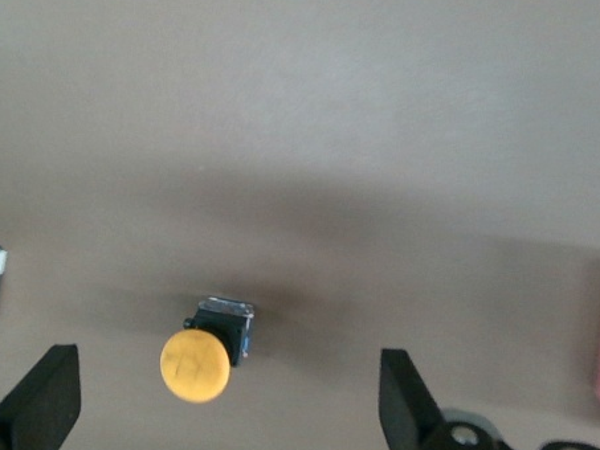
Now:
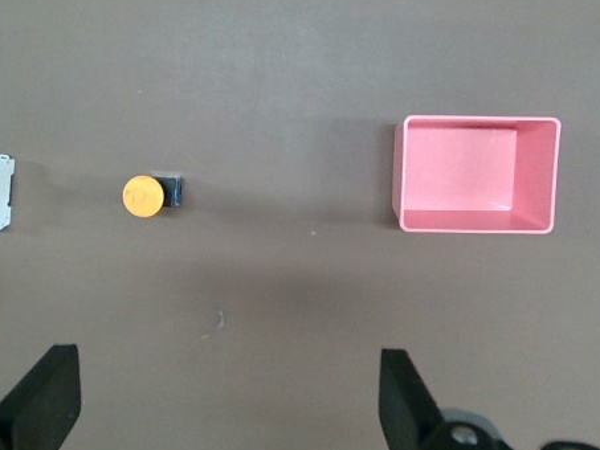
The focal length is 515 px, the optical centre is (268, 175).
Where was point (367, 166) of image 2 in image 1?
[561, 320]
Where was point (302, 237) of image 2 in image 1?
hidden
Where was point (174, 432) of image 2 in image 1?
out of view
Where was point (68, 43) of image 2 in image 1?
[99, 83]
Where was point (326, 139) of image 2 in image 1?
[496, 271]
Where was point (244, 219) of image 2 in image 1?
[347, 381]
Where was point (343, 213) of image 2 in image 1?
[511, 392]
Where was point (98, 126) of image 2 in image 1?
[134, 214]
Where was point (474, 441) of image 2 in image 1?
on the gripper
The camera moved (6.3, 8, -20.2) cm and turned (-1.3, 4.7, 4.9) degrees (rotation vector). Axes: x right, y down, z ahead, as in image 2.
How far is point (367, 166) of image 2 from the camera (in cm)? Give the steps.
In image 1: (561, 320)
Lens distortion: small
With the camera's turn undone = (561, 320) rotated by (1.3, -4.7, -4.9) degrees = (516, 279)
Shift in x = 516 − 367 = 149 px
Pixels from centre = 516 − 268 = 248 px
Depth = (focal length × move right − pixels from centre × move ahead) ÷ shift = (515 × 6.3 − 248 × (-20.2)) ÷ 149 = (3244.5 − (-5009.6)) ÷ 149 = 8254.1 ÷ 149 = 55.4 cm
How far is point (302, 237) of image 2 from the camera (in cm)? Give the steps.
In image 1: hidden, so can't triangulate
Depth by eye ≈ 55.5 cm
